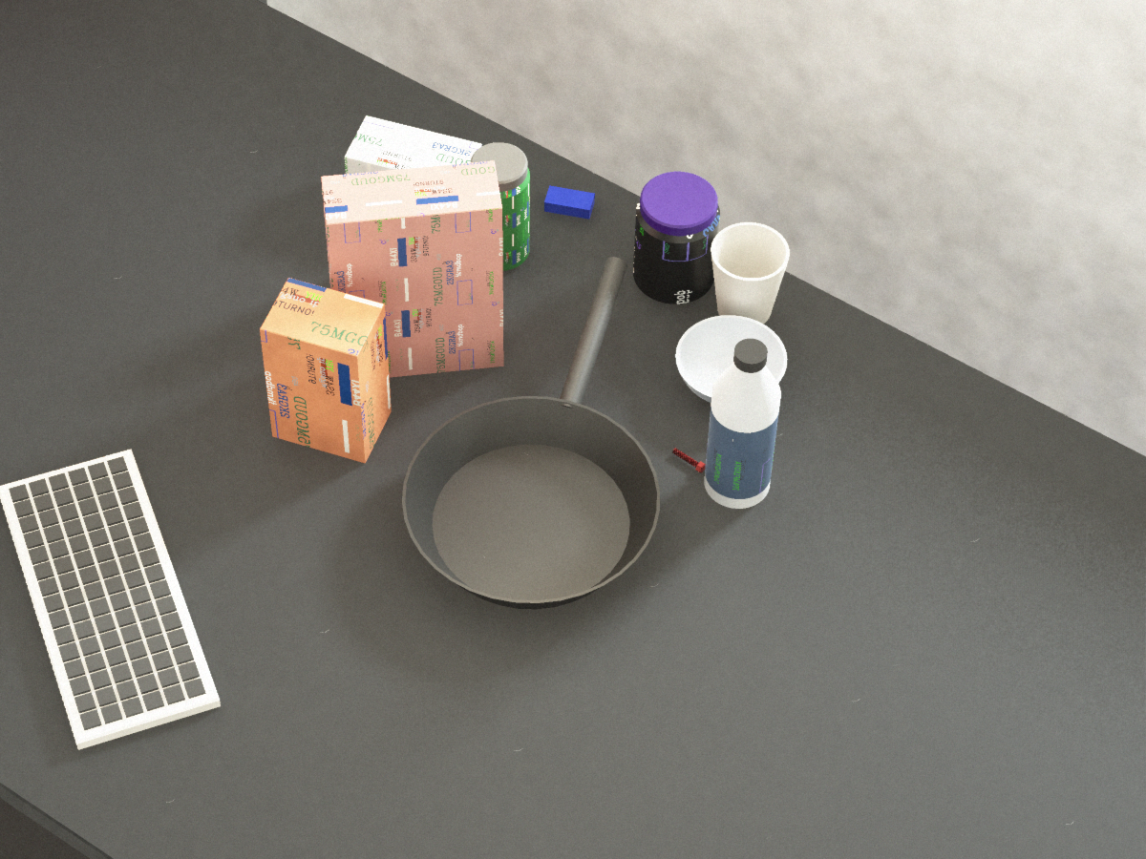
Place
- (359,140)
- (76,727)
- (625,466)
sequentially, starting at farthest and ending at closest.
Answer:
(359,140), (625,466), (76,727)

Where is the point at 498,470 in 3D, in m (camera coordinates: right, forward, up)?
(-0.072, 2.531, -0.039)

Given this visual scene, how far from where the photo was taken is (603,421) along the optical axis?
2522 millimetres

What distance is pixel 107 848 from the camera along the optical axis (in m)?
2.277

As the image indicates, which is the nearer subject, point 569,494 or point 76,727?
point 76,727

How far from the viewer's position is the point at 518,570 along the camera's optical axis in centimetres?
245.9

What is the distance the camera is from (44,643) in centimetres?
240.6

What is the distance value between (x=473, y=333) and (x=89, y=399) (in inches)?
14.96

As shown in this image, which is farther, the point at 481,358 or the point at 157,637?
the point at 481,358

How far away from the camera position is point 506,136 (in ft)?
9.221

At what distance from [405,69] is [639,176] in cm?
36.2

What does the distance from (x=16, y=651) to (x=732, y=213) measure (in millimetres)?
1158

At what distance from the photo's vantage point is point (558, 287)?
2680mm

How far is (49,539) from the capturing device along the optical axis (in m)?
2.456

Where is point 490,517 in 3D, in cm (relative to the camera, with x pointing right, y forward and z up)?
(-7.8, 249.6, -8.3)

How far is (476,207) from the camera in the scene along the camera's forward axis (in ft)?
7.987

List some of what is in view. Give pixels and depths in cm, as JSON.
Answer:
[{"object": "pan", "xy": [535, 489], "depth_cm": 251.7}, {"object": "cup", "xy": [748, 269], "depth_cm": 266.0}]

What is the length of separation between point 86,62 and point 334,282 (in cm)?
55.6
